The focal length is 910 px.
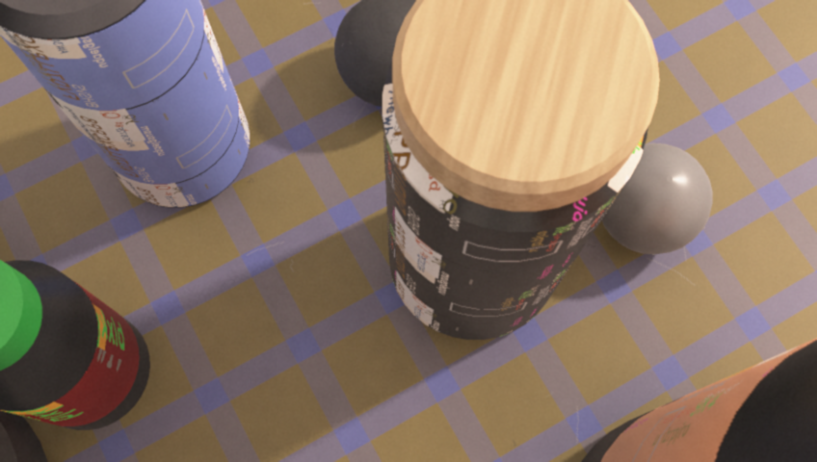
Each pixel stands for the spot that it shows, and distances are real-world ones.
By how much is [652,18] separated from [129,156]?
0.703ft

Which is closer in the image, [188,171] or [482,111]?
[482,111]

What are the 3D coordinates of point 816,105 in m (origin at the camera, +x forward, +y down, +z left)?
(0.360, -0.050, -0.161)

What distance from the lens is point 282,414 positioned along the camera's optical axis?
322mm

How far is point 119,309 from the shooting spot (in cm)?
33.3

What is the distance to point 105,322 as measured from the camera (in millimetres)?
280

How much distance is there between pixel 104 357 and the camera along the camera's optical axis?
0.911 ft

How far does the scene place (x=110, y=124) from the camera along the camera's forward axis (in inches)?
10.60

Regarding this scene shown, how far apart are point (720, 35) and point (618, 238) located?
0.11 meters

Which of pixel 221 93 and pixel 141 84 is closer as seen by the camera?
pixel 141 84

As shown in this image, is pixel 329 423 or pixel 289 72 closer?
pixel 329 423

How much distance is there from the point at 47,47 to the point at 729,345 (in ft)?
0.81

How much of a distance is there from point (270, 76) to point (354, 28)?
5.2 centimetres

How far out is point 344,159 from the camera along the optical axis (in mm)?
352

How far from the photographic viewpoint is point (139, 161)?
297 millimetres

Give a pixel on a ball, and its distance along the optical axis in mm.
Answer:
(661,202), 307 mm

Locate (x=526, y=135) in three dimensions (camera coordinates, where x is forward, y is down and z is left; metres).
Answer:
(0.188, -0.020, -0.024)

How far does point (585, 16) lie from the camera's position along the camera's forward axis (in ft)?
0.65
